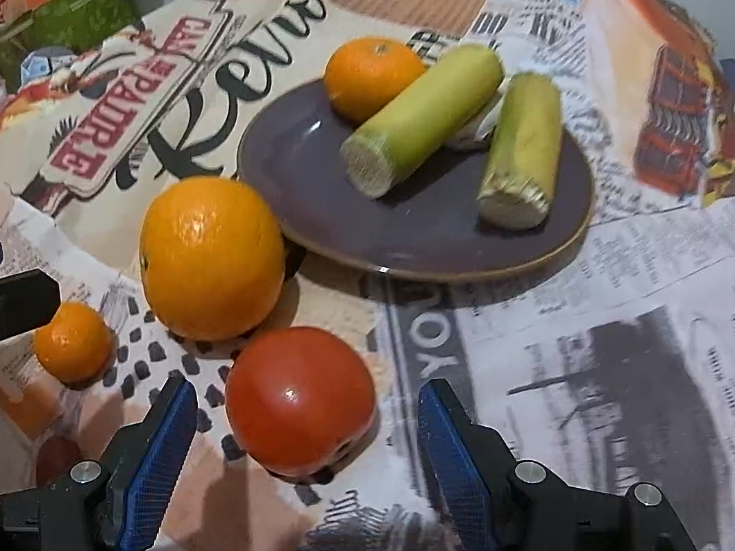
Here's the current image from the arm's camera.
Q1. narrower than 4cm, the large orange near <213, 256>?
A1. No

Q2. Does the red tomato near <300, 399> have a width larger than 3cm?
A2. Yes

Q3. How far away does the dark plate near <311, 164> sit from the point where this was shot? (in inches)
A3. About 9.1in

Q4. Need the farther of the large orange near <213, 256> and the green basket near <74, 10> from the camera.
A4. The green basket

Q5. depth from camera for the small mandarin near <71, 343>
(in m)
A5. About 0.165m

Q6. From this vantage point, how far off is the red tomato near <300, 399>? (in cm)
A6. About 12.0cm

